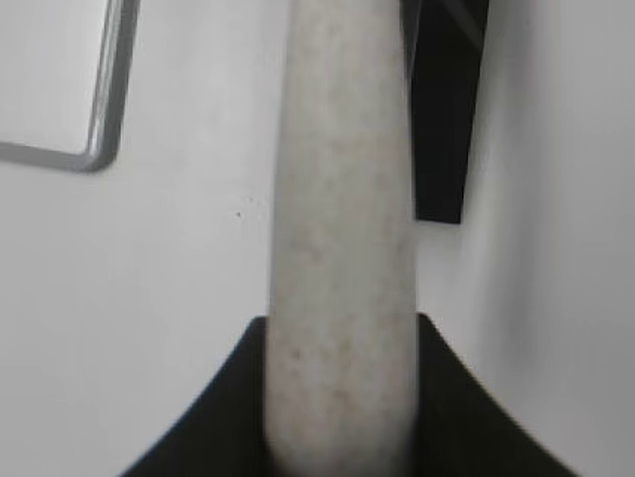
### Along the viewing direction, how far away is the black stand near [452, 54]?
That's 31 centimeters.

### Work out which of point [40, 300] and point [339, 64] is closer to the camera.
The closer one is point [339, 64].

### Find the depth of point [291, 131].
That's 9 centimeters.

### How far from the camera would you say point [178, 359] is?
Somewhere near 34 centimeters.

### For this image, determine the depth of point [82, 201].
Point [82, 201] sits about 34 centimeters away.

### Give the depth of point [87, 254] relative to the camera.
Somewhere near 34 centimeters.

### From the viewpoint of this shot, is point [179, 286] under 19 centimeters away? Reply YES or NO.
NO

